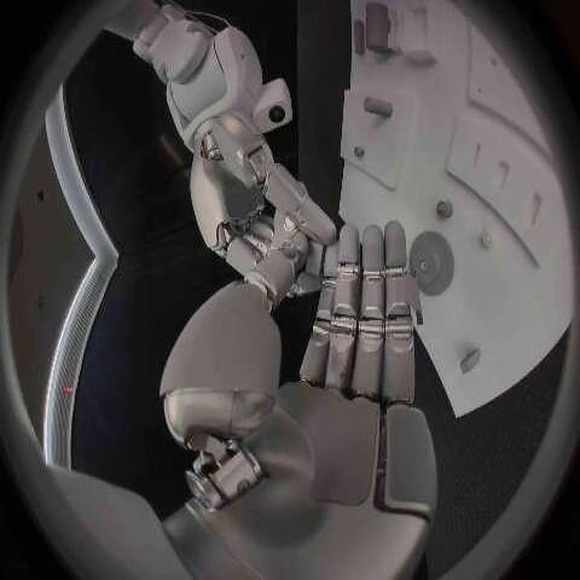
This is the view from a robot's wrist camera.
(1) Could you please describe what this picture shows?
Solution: The picture shows two grey robotic hands close together over a dark surface, with a pale panel carrying various small parts at the right and a bright strip at the left.
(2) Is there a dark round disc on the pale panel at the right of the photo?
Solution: Yes, there is a dark round disc on the pale panel.
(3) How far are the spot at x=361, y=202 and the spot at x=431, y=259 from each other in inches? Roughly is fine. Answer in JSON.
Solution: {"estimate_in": 7}
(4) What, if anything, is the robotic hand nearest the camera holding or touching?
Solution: The nearest hand appears to be touching the fingers of another robotic hand.
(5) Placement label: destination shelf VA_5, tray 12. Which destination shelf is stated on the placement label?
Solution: Shelf VA_5
